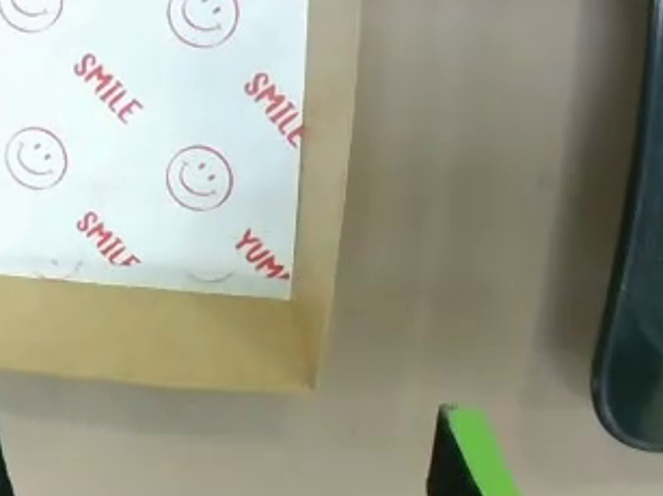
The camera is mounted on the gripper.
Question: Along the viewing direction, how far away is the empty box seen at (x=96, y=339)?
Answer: approx. 7.8 inches

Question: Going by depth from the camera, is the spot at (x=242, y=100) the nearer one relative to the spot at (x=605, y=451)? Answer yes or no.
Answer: yes

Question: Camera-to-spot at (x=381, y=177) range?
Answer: approx. 8.1 inches

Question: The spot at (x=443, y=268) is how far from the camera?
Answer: approx. 8.4 inches

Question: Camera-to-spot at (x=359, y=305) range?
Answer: approx. 8.6 inches

